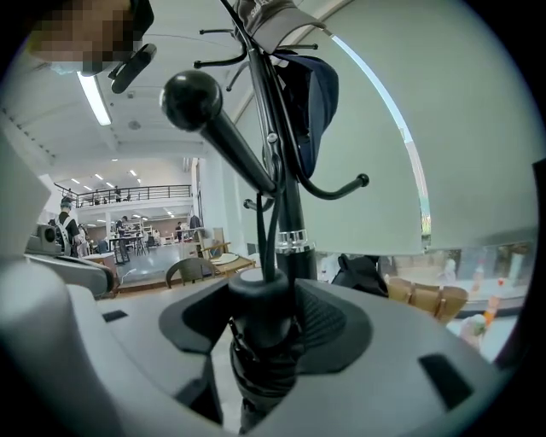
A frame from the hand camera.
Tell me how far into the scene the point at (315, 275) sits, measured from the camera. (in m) roughly 0.145 meters
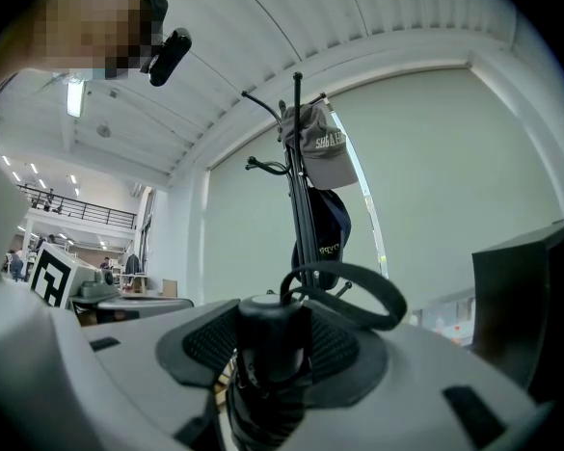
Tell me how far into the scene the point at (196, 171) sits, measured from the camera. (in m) roughly 1.821 meters
